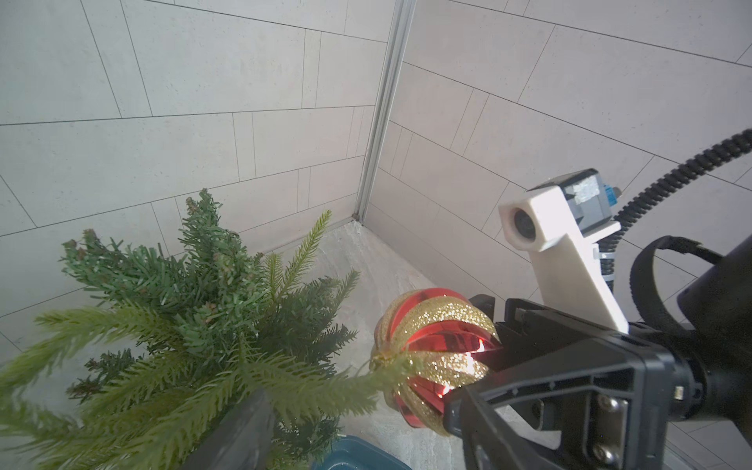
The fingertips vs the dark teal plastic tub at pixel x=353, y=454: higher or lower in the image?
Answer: higher
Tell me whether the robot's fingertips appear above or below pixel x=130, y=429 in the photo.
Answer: above
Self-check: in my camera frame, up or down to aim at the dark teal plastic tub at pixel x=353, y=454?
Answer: down
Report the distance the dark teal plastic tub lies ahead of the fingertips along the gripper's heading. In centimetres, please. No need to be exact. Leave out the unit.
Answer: 16
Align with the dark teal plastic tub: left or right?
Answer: left
